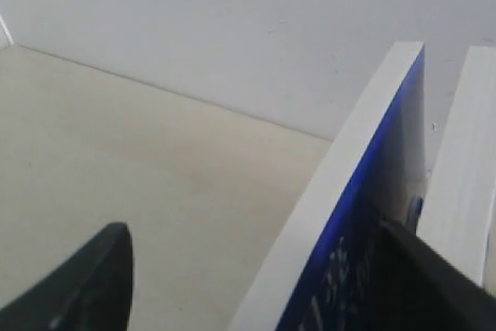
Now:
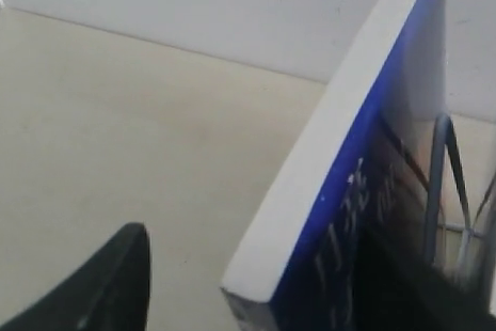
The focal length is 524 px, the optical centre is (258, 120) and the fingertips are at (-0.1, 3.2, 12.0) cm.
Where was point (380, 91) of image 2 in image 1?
[361, 174]
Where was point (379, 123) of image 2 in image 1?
[359, 203]
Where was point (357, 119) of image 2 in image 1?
[340, 201]
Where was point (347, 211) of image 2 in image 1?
[328, 285]
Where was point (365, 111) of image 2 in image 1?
[347, 194]
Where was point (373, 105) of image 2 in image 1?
[355, 187]
